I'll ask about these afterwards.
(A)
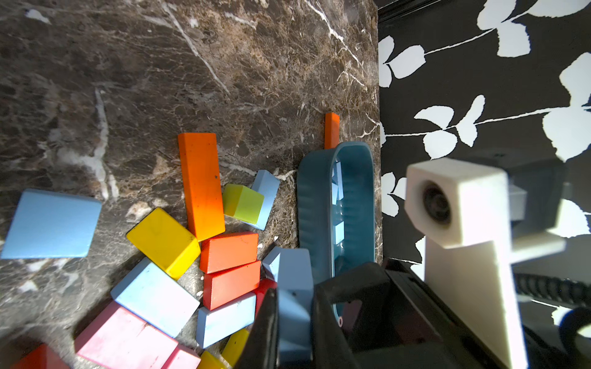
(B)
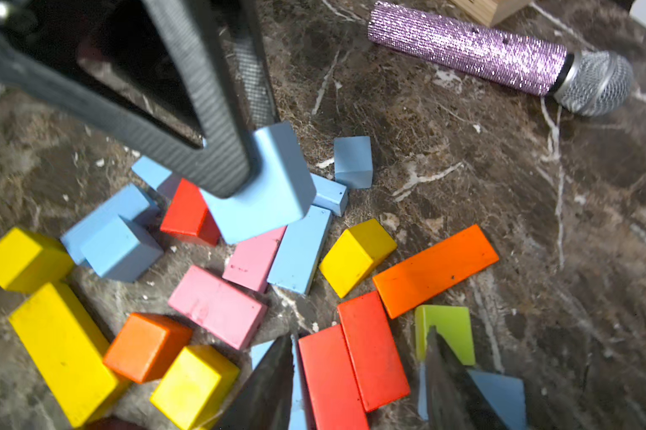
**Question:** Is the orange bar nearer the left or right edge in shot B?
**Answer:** Right

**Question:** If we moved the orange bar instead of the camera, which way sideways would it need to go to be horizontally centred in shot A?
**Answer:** Right

